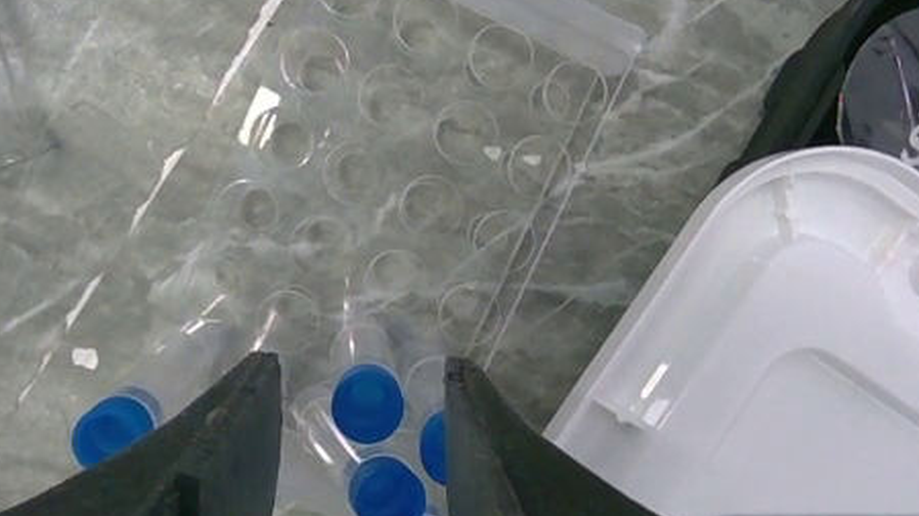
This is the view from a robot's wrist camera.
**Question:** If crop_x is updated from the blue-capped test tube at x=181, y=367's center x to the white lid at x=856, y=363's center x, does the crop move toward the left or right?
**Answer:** Right.

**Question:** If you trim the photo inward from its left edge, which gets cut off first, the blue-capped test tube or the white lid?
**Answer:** The blue-capped test tube.

